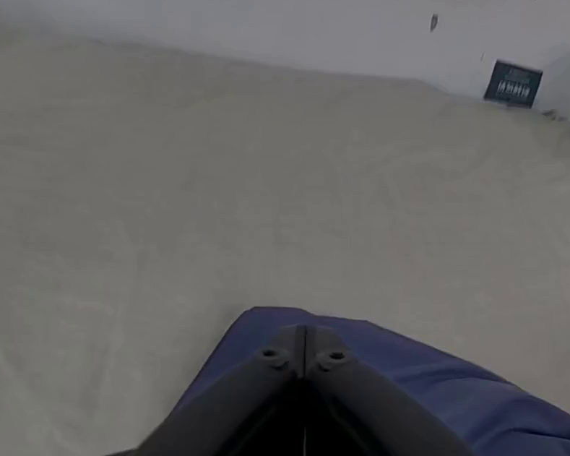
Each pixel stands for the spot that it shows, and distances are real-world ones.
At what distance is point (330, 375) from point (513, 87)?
4.076 ft

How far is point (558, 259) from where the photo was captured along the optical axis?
1.675ft

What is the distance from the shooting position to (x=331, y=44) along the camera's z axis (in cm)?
97.9

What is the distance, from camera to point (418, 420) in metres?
0.07

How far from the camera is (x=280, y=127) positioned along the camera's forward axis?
26.61 inches

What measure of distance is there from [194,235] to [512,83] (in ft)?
3.48

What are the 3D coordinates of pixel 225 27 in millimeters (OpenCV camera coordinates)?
(-158, -505, 951)

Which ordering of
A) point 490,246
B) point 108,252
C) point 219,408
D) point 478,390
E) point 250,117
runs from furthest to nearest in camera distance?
point 250,117, point 490,246, point 108,252, point 478,390, point 219,408

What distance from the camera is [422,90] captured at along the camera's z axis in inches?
37.88

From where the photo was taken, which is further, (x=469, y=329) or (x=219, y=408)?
(x=469, y=329)

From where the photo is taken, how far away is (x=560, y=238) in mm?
549

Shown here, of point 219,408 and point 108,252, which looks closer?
point 219,408

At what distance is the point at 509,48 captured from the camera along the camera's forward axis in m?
0.96

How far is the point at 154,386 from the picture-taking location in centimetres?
31.8

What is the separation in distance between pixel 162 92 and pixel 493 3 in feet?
2.89

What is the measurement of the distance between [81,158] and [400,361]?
0.47 m

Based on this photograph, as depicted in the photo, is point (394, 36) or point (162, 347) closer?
point (162, 347)

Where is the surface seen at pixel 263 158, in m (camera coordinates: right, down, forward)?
(-0.032, -0.101, 0.591)

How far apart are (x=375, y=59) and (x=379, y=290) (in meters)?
0.78

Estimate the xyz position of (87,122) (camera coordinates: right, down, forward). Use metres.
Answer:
(-0.315, -0.155, 0.585)

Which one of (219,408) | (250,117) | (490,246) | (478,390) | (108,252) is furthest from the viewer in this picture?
(250,117)

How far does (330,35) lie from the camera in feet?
3.16

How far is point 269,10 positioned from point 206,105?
1.339ft
